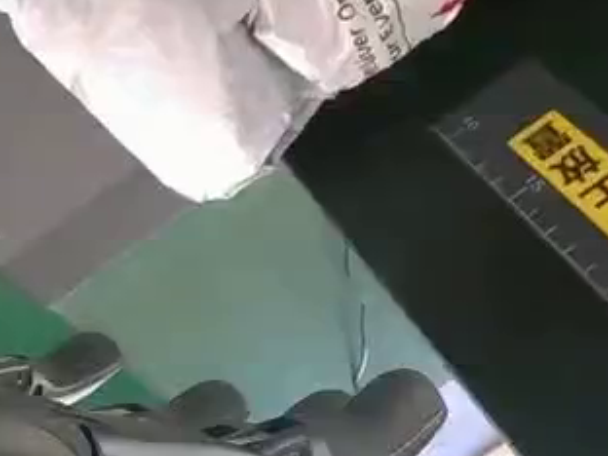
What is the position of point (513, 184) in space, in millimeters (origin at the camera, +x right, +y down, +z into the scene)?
(74, -16, 312)

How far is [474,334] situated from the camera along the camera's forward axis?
290 millimetres

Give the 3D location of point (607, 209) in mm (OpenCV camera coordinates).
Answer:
(100, -7, 293)

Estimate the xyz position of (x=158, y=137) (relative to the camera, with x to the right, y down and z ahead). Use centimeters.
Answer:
(-5.2, -3.2, 29.3)

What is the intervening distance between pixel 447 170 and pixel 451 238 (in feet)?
0.10

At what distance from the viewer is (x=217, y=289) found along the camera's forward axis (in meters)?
0.53

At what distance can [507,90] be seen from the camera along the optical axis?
33.4 cm

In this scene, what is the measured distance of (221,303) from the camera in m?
0.54

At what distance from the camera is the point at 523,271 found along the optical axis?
0.29m

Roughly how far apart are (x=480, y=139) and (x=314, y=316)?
30.5 centimetres

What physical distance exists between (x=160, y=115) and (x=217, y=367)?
335 mm

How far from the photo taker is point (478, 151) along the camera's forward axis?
0.33 meters

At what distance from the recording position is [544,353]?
0.910ft

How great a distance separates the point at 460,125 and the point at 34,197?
0.637ft

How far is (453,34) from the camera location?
35.9 cm

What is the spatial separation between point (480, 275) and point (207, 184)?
0.10 m

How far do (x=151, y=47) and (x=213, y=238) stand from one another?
22.9 centimetres

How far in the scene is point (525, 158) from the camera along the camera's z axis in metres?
0.32
